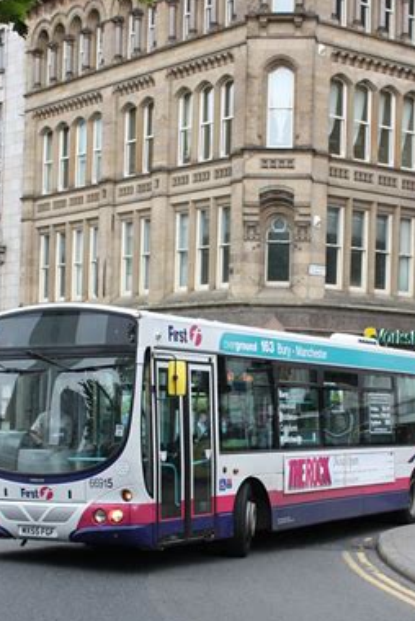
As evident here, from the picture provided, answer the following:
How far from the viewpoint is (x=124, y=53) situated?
44.8 metres

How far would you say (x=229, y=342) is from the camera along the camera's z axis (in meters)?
15.7

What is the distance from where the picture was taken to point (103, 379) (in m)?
13.9

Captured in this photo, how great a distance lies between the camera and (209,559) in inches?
607

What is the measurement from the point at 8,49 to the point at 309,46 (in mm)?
16744

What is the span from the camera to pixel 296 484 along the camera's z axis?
16.9 meters

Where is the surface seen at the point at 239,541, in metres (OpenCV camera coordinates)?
(0.41, 3.02, 15.46)

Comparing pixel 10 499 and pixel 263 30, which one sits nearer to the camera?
pixel 10 499

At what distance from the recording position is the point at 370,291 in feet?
131

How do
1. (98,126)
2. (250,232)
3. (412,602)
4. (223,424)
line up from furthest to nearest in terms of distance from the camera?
(98,126) → (250,232) → (223,424) → (412,602)

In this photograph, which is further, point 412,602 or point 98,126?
point 98,126

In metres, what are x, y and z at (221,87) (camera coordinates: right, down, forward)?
(0.47, -7.36, 40.37)

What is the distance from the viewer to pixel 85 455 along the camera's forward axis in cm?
1371

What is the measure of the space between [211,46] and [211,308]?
8826 mm

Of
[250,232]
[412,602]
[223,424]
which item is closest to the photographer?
[412,602]

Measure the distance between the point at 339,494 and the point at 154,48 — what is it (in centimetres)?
2800

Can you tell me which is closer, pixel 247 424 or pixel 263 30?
pixel 247 424

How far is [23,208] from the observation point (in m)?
48.9

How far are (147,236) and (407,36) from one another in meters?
11.3

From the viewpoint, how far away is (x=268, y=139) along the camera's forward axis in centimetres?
3890

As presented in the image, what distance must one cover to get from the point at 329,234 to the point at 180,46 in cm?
857

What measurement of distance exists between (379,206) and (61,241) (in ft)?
43.7

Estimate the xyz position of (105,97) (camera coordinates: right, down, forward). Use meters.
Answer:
(-3.78, -7.88, 45.33)
